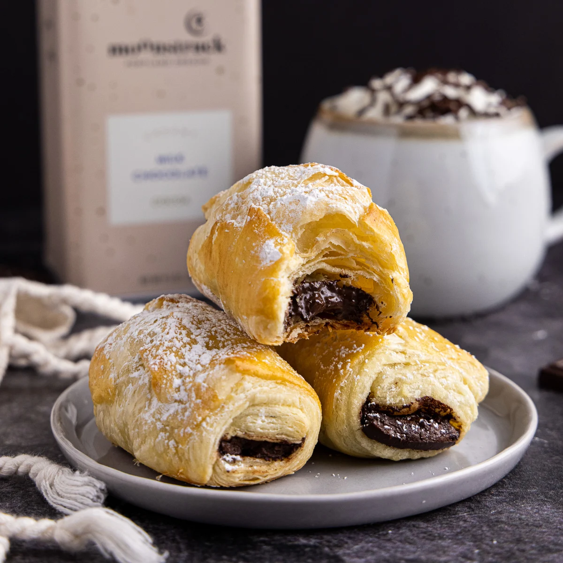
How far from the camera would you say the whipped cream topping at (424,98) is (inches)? It's 23.2 in away.
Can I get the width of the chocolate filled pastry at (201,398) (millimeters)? 54 mm
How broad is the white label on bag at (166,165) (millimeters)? It measures about 59 mm.
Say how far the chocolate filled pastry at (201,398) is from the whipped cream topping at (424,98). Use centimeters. Somewhere around 24.3 cm.
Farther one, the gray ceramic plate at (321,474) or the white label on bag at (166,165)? The white label on bag is the farther one.
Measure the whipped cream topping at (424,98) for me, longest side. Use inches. It comes to about 3.8 in.
